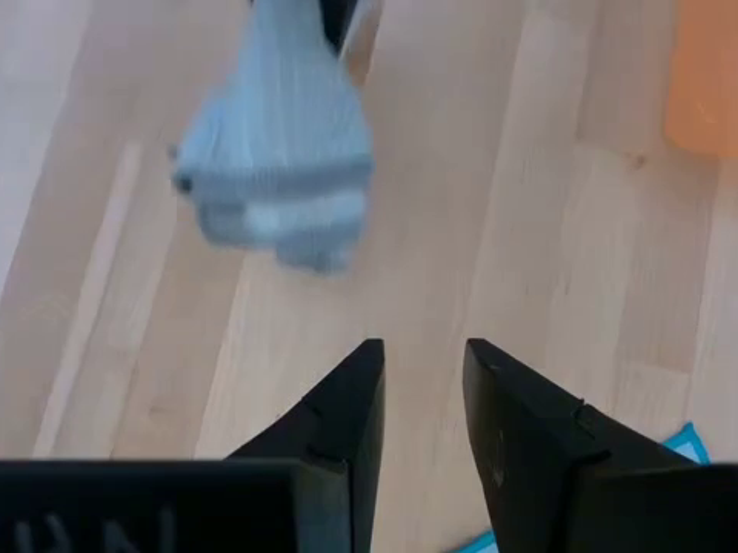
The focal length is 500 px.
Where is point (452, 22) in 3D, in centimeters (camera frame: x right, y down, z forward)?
(5.6, -16.9, 33.0)

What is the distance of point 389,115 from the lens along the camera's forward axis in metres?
0.32

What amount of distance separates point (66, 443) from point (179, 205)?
15.7 cm

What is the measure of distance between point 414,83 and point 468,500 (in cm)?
26.1

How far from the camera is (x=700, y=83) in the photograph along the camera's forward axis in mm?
322

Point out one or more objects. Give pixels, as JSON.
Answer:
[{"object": "rolled towel", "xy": [275, 168]}]

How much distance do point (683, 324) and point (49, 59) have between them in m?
0.44

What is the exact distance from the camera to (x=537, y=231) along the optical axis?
0.31 meters

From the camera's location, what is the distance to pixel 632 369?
0.30m

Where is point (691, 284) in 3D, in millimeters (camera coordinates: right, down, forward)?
(200, 5, 303)

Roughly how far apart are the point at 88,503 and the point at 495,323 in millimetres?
284

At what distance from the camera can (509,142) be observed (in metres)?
0.32

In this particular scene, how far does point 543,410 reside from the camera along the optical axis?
0.07m

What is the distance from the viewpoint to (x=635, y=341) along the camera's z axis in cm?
29.9

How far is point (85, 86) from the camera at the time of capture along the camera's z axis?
0.33 metres
